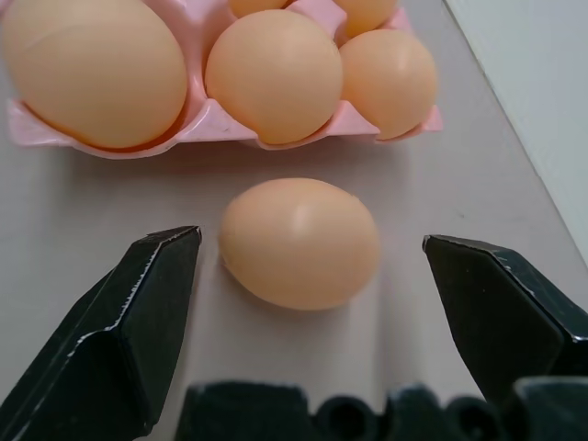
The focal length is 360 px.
Q: Tell me the width of the egg at pixel (274, 73) in the real world. Measure in inches.
A: 1.5 inches
Q: Estimate depth: the egg at pixel (274, 73). Measure in inches.
A: 3.8 inches
